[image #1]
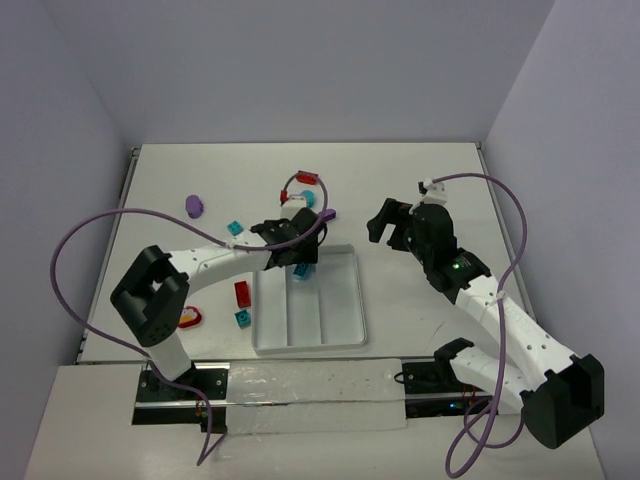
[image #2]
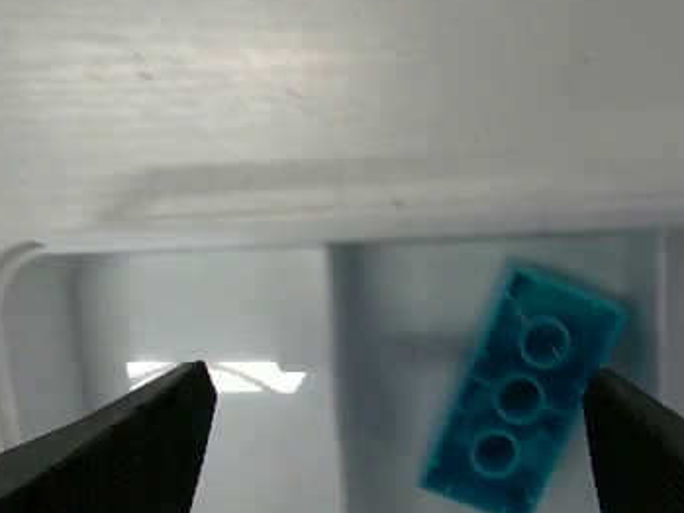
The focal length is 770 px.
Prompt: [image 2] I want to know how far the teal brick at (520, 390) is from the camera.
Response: 0.192 m

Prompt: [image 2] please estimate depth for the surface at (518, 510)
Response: 0.195 m

